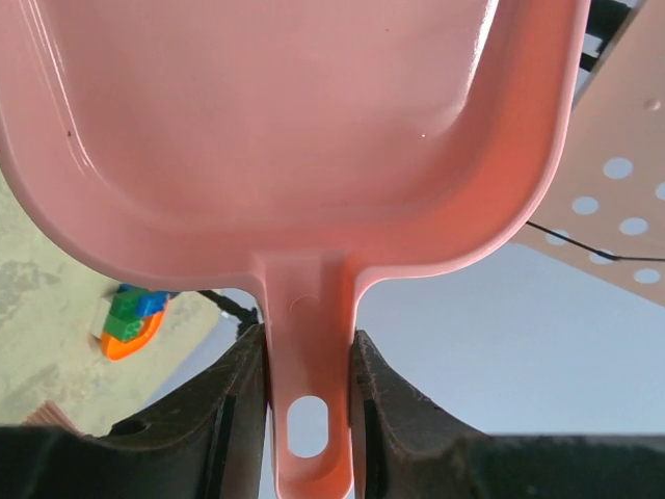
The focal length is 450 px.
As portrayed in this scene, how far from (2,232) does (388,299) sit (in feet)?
2.153

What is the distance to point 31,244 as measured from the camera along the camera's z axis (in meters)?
0.506

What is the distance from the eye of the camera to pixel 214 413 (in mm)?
73

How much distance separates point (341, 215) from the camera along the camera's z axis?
145mm

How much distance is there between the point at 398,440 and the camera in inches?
1.56

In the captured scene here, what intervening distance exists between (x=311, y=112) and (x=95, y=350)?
2.380ft

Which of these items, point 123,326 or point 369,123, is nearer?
point 369,123

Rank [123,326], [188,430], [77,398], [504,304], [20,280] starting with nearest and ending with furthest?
[188,430]
[20,280]
[123,326]
[77,398]
[504,304]

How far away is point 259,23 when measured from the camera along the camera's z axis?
0.130 metres

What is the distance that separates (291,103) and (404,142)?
38 millimetres

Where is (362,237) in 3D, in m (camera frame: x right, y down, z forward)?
(0.009, -0.004, 0.136)

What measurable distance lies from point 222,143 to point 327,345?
70mm

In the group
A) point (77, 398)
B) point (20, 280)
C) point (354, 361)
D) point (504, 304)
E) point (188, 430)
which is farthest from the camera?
point (504, 304)

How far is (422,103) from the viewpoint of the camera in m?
0.141

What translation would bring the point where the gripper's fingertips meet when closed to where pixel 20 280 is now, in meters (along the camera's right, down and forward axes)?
(-0.354, 0.010, 0.365)

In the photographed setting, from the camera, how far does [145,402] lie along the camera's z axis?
1.002 meters

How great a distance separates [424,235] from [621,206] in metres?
0.309

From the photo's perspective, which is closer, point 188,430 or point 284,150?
point 188,430

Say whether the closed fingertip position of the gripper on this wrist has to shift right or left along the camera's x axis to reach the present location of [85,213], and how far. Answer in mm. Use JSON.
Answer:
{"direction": "left", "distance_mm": 60}

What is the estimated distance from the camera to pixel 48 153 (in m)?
0.116

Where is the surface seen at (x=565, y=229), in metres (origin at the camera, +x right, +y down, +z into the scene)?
(0.203, -0.018, 0.386)

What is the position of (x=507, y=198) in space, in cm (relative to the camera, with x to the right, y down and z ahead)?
(5.0, -1.5, 12.7)

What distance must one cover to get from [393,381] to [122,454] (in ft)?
0.199

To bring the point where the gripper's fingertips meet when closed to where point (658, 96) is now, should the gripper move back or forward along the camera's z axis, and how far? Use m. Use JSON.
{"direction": "forward", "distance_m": 0.152}

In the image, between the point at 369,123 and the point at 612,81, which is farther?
the point at 612,81

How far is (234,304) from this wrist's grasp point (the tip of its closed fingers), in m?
0.677

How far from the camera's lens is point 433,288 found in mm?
893
